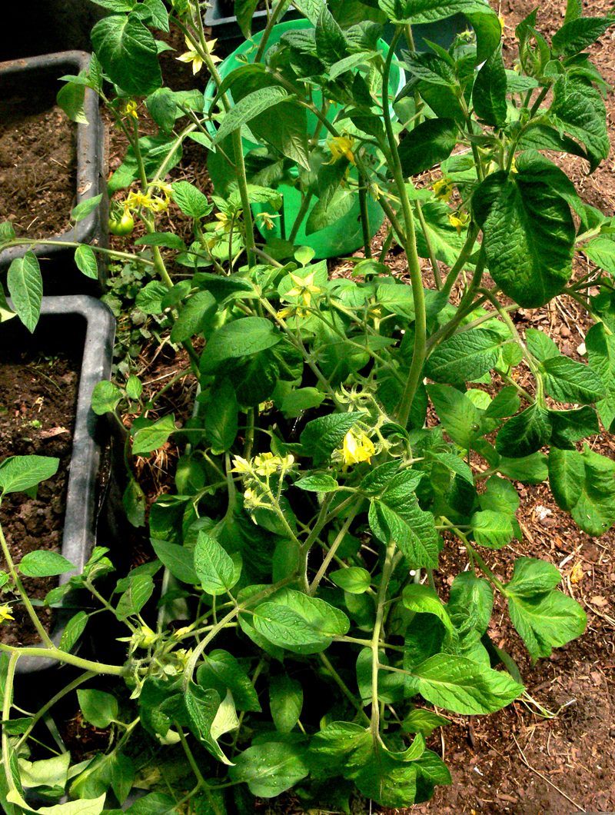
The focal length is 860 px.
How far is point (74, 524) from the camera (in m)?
0.998
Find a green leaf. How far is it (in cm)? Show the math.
Pixel: (524, 235)
Edge pixels: (505, 174), (546, 301)
Apparent size = √((546 − 505)² + (301 − 174)²) = 133 px
Actual size ≈ 9.7 cm
Distance from the camera = focal length × actual size / apparent size = 860 × 9.7 / 133 = 62.7 cm
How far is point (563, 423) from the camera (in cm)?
73.6
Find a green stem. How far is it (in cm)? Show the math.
Pixel: (411, 254)
Edge pixels: (398, 25), (405, 426)
Apparent size = √((405 − 398)² + (426 − 25)²) = 401 px
Actual size ≈ 33.7 cm
Distance from the camera = focal length × actual size / apparent size = 860 × 33.7 / 401 = 72.3 cm
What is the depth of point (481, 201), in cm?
63.0
